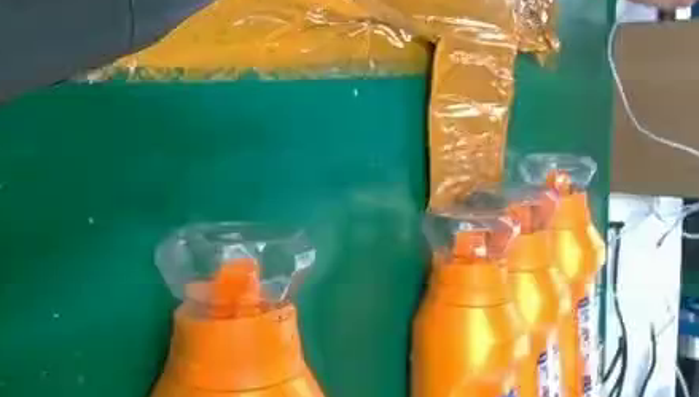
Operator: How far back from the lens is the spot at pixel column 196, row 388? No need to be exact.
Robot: 29 cm, roughly.
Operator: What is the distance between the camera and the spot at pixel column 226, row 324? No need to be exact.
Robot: Close to 29 cm.
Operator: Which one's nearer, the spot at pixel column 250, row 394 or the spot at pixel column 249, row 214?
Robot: It's the spot at pixel column 250, row 394.
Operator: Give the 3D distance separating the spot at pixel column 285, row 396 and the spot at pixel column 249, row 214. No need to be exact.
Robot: Estimated: 9 cm.
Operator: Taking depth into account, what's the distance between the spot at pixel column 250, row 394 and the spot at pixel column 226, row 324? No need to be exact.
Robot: About 3 cm, straight-line.
